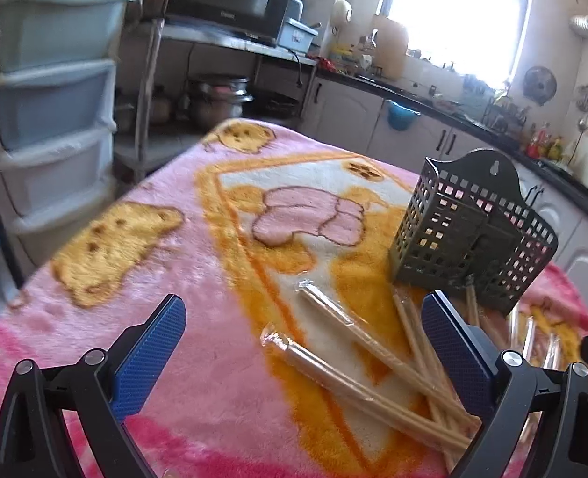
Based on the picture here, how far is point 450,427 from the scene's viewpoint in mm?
154

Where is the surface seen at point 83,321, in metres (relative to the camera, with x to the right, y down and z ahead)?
(-0.151, 0.062, 0.162)

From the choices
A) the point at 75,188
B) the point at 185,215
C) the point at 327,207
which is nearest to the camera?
the point at 185,215

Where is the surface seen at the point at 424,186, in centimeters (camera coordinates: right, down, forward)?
(13.3, -5.2, 26.8)

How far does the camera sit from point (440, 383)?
0.619 feet

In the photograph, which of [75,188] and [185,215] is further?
[75,188]

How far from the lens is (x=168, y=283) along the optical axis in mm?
217

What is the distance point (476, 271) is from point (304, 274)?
0.614 feet

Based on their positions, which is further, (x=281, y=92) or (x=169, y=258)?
(x=281, y=92)

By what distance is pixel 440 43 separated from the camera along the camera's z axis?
157.5 centimetres

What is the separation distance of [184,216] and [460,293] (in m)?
0.316

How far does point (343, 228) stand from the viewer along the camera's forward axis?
13.97 inches

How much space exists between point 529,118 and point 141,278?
2.347m

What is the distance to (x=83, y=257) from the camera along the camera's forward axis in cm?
20.7

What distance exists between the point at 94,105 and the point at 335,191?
0.567m

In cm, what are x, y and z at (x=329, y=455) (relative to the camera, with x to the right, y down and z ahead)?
(2.1, 13.1, 13.6)

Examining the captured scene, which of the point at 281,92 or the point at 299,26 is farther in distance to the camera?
the point at 281,92

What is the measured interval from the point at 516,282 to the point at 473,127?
1.417 metres

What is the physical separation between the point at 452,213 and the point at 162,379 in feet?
0.880

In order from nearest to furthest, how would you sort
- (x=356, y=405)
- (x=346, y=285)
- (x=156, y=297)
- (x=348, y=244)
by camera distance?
1. (x=356, y=405)
2. (x=156, y=297)
3. (x=346, y=285)
4. (x=348, y=244)

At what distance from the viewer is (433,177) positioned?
0.244 m

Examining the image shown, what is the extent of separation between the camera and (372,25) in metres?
1.603

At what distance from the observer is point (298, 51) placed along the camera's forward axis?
4.238 ft
